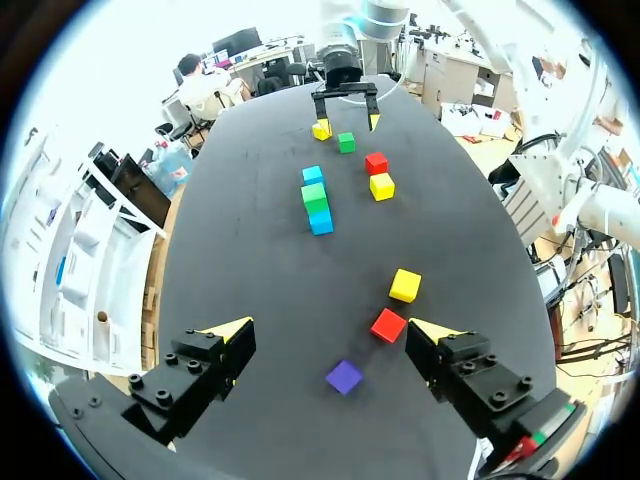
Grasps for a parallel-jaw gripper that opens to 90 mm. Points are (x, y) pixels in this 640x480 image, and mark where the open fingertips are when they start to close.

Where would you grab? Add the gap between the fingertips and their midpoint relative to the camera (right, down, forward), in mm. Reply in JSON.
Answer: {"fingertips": [[369, 316], [403, 338]], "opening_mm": 53, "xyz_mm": [69, 101, 238]}

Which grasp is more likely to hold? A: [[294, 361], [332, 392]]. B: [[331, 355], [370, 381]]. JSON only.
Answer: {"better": "B", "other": "slips"}

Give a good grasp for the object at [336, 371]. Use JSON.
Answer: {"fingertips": [[329, 361], [360, 388]]}

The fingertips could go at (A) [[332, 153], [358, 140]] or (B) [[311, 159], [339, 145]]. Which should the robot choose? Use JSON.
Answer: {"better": "A", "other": "finger_hits_object"}

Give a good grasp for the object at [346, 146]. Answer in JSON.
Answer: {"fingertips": [[334, 148], [358, 144]]}

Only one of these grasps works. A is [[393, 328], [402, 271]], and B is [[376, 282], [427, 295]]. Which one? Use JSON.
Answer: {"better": "B", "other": "blocked"}

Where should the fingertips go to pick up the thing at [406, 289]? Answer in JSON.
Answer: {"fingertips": [[384, 282], [421, 295]]}

